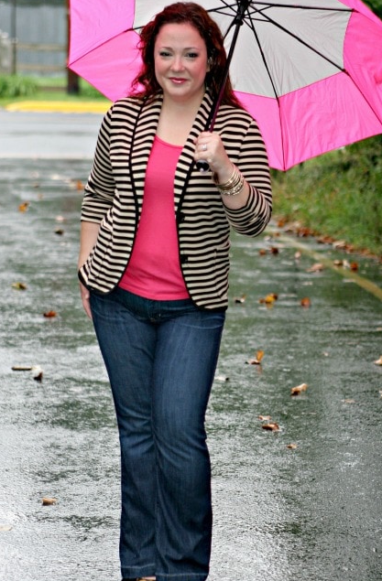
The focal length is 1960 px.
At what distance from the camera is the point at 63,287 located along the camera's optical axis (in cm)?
1618

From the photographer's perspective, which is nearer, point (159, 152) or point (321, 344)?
point (159, 152)

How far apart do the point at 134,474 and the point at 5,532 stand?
106 cm

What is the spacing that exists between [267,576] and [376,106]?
6.24 feet

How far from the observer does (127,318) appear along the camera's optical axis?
21.4ft

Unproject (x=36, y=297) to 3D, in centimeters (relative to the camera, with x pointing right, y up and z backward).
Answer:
(-122, -6, -1547)

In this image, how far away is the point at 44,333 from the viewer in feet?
44.1

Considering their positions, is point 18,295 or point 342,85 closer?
point 342,85

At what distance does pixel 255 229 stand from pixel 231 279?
10.7 meters

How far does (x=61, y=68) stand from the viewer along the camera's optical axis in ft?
247

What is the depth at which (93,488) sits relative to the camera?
333 inches

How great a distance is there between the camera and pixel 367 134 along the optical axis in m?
7.56

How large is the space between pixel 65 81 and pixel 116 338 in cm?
6689

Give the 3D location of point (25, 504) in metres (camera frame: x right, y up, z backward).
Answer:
(-0.68, -0.89, -8.10)

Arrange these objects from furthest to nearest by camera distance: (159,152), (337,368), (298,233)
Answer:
(298,233) → (337,368) → (159,152)

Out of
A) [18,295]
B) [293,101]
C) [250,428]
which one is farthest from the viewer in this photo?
[18,295]

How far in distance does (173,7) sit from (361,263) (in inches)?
508

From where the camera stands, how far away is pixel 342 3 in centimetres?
722

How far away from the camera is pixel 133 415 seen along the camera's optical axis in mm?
6635

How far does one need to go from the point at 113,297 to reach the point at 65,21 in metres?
67.8

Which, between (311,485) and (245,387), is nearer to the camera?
(311,485)

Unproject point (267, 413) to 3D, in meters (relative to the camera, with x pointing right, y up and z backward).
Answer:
(0.41, -0.66, -10.55)

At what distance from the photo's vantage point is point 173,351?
6447mm
